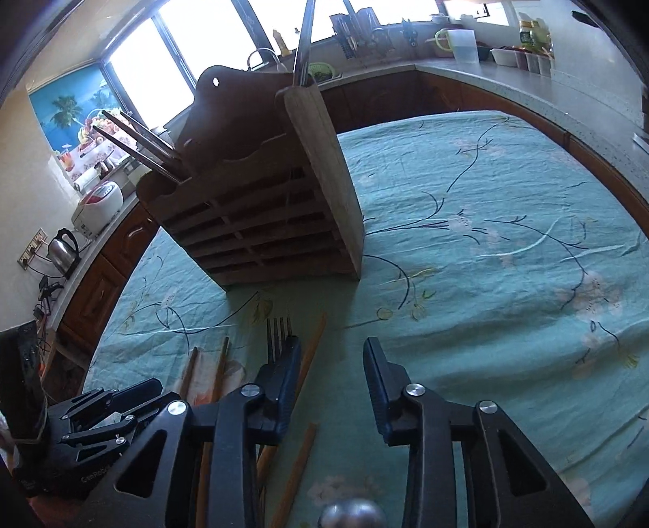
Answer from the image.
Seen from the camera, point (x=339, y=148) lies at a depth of 0.16 m.
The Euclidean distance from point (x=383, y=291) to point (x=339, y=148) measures 0.11 m.
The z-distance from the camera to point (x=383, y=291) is 0.17 m.
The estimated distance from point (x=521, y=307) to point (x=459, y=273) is 0.05 m.
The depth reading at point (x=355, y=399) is 0.13 m.
